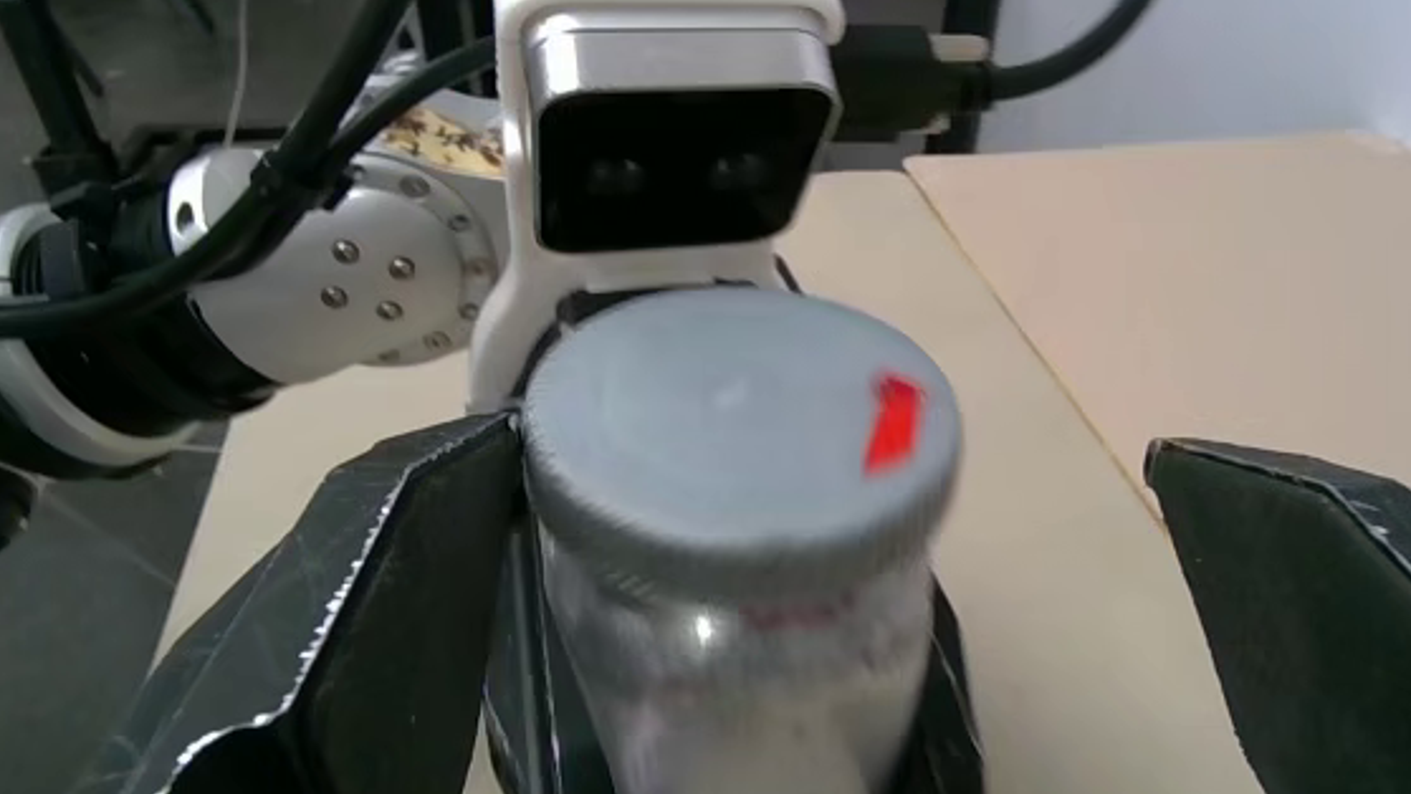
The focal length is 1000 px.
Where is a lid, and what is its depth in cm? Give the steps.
Location: (737, 446)
Opposite edges: (527, 445), (959, 445)
Size in the image = 959 - 527 = 432 px
True size ≈ 4.2 cm
Distance = focal length * true size / size in the image = 1000 * 4.2 / 432 = 9.7 cm
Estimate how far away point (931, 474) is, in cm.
9.3
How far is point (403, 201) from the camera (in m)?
0.213
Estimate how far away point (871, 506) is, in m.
0.089
